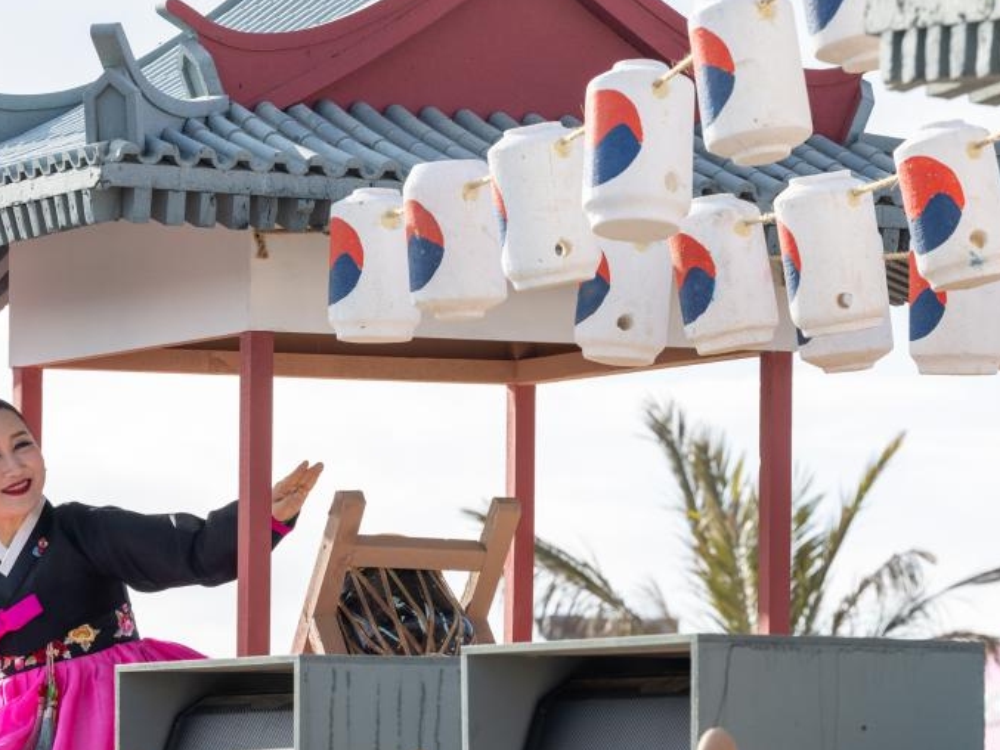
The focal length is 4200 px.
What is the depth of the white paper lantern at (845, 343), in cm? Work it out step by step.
Edges: (799, 356), (893, 337)
Physical size ≈ 25.0 cm
Apparent size = √((893 − 799)² + (356 − 337)²) = 96 px
Distance from the camera = focal length × physical size / apparent size = 4200 × 25.0 / 96 = 1093.8 cm
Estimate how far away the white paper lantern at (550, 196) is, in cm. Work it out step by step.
Edges: (532, 124), (555, 287)
Physical size ≈ 38.0 cm
Apparent size = √((555 − 532)² + (287 − 124)²) = 165 px
Distance from the camera = focal length × physical size / apparent size = 4200 × 38.0 / 165 = 967.3 cm
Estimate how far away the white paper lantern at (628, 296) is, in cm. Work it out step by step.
Edges: (622, 243), (622, 367)
Physical size ≈ 31.9 cm
Apparent size = 367 − 243 = 124 px
Distance from the camera = focal length × physical size / apparent size = 4200 × 31.9 / 124 = 1080.5 cm
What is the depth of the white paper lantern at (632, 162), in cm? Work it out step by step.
Edges: (641, 59), (637, 244)
Physical size ≈ 40.1 cm
Apparent size = √((641 − 637)² + (244 − 59)²) = 185 px
Distance from the camera = focal length × physical size / apparent size = 4200 × 40.1 / 185 = 910.4 cm
